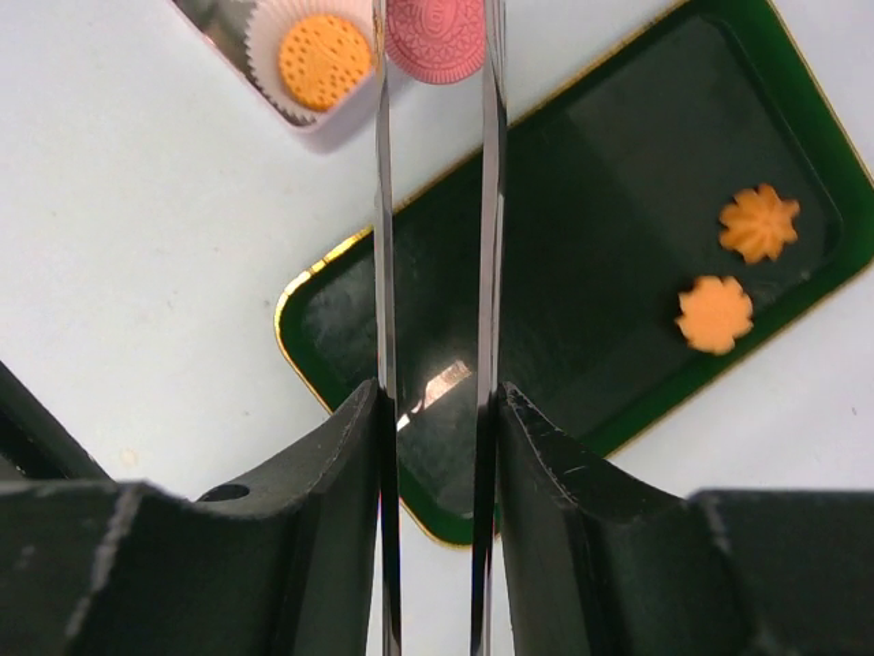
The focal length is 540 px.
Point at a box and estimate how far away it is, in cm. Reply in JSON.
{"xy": [321, 126], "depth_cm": 24.7}
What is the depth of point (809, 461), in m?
0.332
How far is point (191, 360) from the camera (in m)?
0.301
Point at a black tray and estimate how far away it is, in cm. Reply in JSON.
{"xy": [615, 123], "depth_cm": 29.6}
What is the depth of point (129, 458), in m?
0.306
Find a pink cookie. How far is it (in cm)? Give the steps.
Pixel: (434, 38)
Edges: (385, 42), (484, 42)
Apparent span = 484 - 385 = 99 px
Real span: about 2.9 cm
Distance from the camera = focal length * real span / apparent span = 540 * 2.9 / 99 = 15.8 cm
